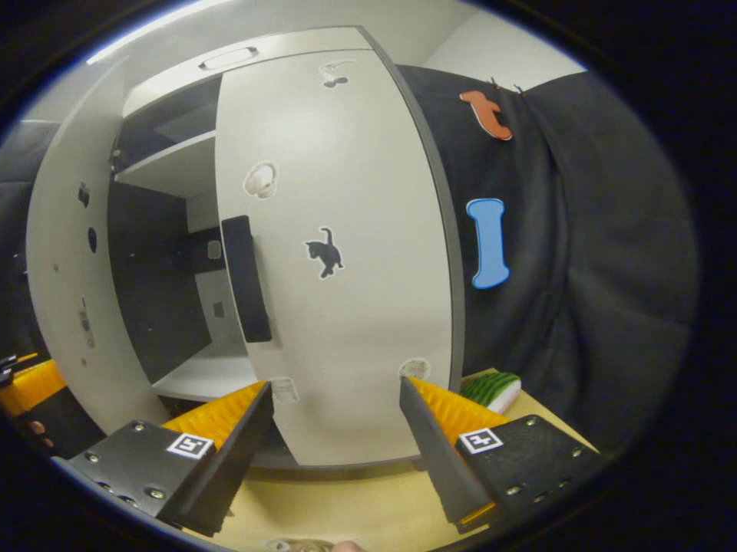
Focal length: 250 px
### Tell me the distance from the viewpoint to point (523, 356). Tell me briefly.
Point (523, 356) is at a depth of 27.8 in.

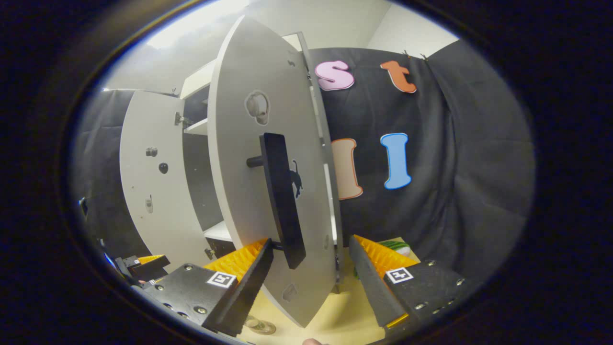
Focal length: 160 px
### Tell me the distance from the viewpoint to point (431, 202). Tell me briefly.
Point (431, 202) is at a depth of 22.3 in.

